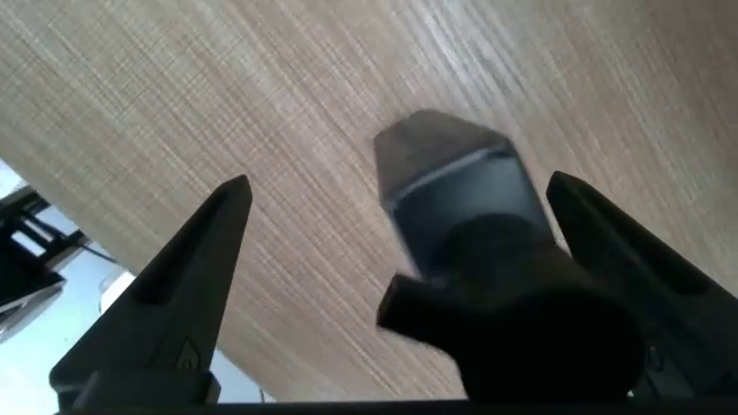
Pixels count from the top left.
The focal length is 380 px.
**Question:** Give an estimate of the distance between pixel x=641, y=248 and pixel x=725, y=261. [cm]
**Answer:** 16.1

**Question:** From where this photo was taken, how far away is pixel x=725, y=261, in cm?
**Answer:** 19.0

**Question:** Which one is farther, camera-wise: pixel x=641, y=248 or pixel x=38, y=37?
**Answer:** pixel x=38, y=37

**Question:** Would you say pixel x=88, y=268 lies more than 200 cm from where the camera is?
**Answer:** No.

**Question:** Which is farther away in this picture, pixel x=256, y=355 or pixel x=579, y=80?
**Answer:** pixel x=256, y=355

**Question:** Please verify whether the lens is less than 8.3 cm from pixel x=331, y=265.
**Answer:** No.

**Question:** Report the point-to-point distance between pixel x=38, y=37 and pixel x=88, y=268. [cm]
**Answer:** 119.1

